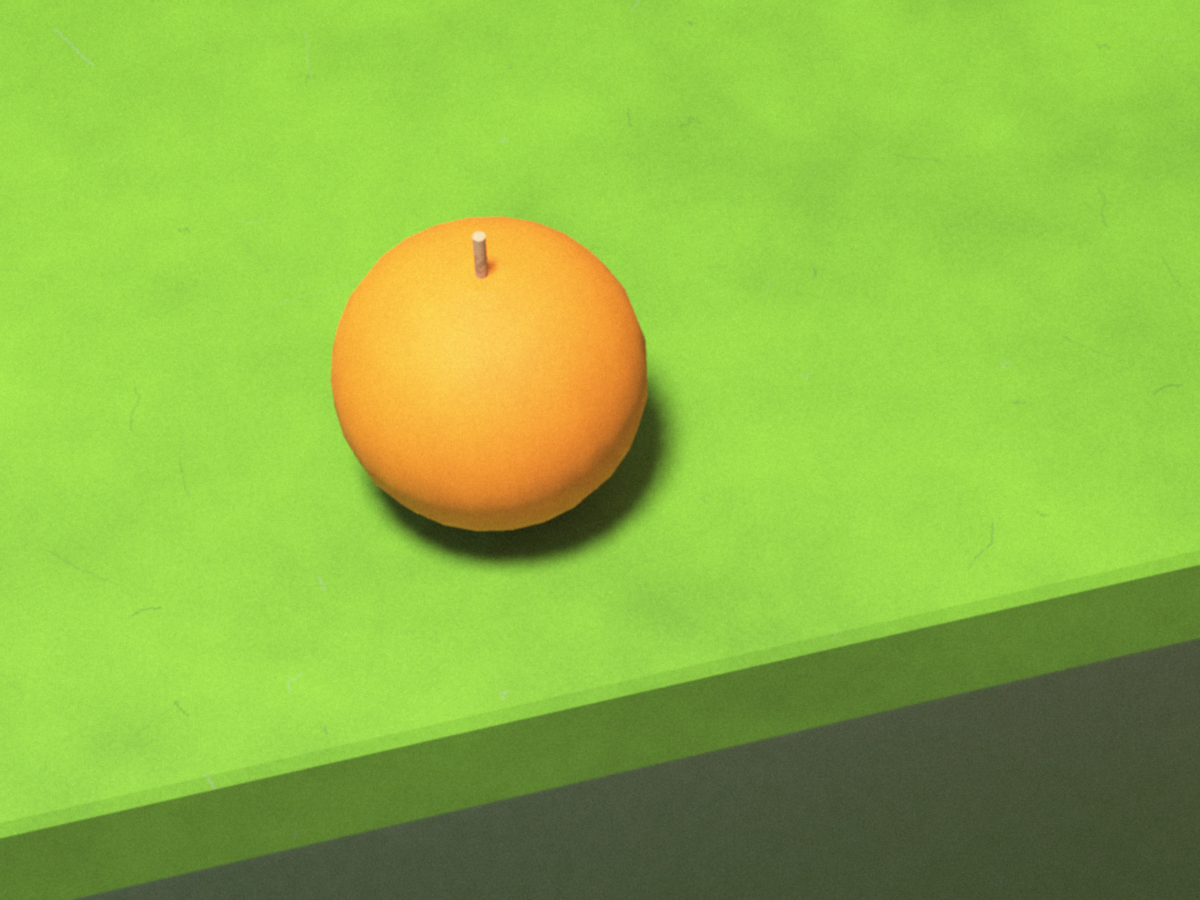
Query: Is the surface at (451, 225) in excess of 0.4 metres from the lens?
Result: Yes
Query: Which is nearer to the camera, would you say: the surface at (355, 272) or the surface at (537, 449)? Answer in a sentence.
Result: Weighing the surface at (355, 272) against the surface at (537, 449) for camera distance, the nearer is the surface at (537, 449).
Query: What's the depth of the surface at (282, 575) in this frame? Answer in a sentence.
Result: The distance from the camera to the surface at (282, 575) is 0.558 metres.
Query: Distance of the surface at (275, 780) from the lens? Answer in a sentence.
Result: From where the picture was taken, the surface at (275, 780) is about 0.533 metres away.
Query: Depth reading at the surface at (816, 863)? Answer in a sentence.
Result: The surface at (816, 863) lies at roughly 1.237 metres from the camera.
